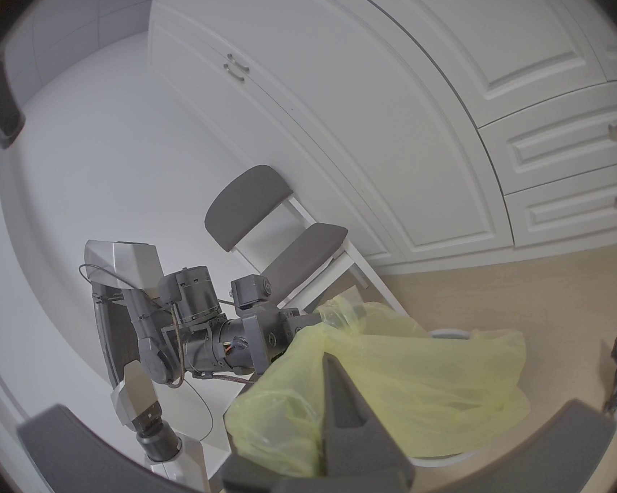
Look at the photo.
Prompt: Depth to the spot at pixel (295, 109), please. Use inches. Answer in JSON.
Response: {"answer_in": 20.1}

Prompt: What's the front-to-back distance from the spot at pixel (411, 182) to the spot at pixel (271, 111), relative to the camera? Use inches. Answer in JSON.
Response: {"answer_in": 3.0}

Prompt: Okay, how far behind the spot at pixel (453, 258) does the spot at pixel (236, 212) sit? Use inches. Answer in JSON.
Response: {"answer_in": 6.9}

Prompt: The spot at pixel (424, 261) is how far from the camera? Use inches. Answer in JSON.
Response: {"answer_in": 26.0}

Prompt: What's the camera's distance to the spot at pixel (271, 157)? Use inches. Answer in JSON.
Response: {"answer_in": 28.5}

